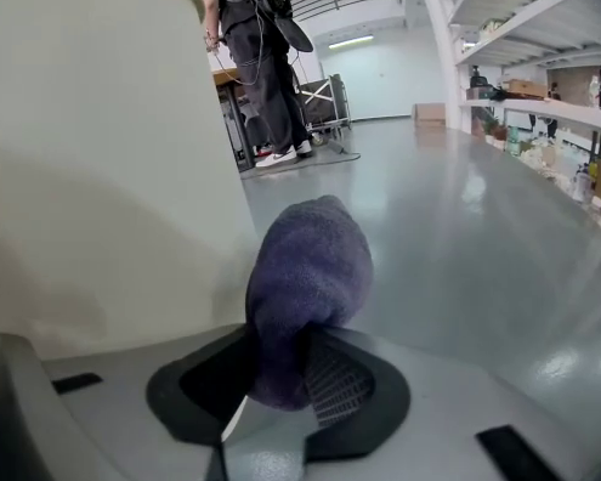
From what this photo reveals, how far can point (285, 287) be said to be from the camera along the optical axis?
0.306ft

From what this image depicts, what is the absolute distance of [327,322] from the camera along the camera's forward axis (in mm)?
96

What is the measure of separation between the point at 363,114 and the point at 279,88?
4.593 m

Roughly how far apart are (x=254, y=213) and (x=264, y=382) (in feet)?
1.837

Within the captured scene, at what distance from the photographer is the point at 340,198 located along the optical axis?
0.572 metres

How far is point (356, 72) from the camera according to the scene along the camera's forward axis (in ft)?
11.963

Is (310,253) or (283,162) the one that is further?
(283,162)

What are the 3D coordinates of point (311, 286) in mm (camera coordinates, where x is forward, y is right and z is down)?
(93, 6, 23)

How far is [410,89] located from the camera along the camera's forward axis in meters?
3.395

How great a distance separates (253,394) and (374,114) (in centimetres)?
573.2

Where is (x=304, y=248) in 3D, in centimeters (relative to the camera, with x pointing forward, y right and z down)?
(9.5, 0.2, 0.4)

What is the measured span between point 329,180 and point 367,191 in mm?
208

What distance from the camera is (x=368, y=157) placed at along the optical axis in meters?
0.956

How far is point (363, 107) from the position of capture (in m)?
4.184

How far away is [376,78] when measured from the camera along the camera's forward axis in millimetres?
3564

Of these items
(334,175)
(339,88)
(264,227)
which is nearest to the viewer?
(264,227)

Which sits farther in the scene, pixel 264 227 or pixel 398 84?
pixel 398 84
